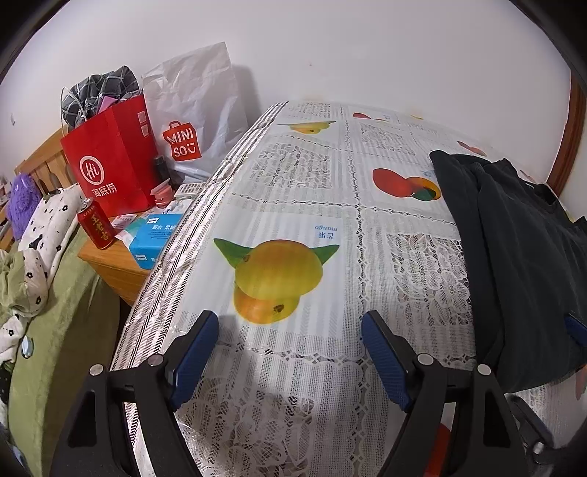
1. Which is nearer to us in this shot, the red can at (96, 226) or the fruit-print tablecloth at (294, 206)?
Looks like the fruit-print tablecloth.
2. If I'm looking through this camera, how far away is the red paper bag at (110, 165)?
That's 35.7 cm.
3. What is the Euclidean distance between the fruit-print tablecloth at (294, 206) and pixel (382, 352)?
Looks like 12.8 cm.
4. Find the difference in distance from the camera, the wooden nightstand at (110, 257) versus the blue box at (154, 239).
Close to 6.1 cm.
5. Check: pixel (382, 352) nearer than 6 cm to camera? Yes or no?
No.
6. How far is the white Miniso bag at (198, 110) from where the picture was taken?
Roughly 36.6 cm.
